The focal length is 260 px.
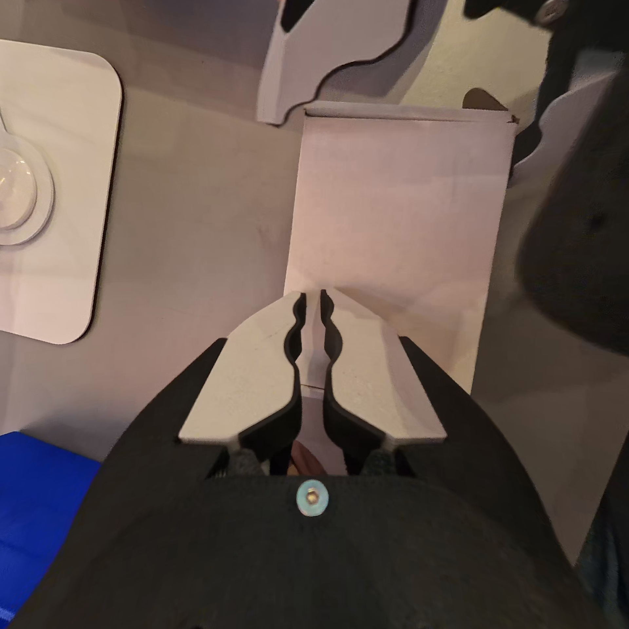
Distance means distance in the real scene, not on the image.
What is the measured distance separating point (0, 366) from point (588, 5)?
1.311ft

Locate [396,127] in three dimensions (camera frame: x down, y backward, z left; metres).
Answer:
(-0.092, -0.130, -0.041)

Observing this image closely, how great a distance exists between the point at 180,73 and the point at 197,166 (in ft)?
0.223

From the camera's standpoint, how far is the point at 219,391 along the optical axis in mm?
74

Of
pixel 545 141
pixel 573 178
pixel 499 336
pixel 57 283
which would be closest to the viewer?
pixel 573 178

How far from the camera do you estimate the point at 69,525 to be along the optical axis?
16.6 centimetres

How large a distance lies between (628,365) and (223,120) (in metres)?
0.332

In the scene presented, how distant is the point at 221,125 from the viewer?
19.7cm

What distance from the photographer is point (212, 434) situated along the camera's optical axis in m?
0.064

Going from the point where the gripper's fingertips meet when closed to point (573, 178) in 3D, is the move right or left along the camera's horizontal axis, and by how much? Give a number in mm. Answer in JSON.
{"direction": "right", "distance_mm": 40}

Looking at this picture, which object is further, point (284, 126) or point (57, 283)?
point (57, 283)

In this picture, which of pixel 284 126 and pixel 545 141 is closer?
pixel 545 141

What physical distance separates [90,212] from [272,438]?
0.245 meters

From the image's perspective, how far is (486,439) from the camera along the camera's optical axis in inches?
2.46

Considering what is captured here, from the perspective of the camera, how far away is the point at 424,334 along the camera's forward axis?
5.27 inches

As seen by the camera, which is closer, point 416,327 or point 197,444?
point 197,444

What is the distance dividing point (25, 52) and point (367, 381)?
1.150 ft

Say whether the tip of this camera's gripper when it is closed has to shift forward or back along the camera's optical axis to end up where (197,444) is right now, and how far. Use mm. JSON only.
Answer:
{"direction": "back", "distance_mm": 81}

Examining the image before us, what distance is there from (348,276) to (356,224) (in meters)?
0.027

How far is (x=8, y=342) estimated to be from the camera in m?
0.228

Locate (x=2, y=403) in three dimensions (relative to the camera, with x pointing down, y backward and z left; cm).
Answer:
(7.8, -23.3, 27.5)

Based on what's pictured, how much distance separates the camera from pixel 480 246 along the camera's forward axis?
129mm

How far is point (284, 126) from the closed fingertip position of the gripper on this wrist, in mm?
137

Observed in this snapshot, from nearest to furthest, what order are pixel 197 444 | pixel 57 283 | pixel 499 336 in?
pixel 197 444
pixel 499 336
pixel 57 283

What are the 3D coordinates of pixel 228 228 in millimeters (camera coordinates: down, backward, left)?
(-65, -201, 65)

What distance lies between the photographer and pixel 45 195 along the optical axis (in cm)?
20.6

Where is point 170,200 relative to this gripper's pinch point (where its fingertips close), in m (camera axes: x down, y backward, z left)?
(-0.078, -0.062, 0.112)
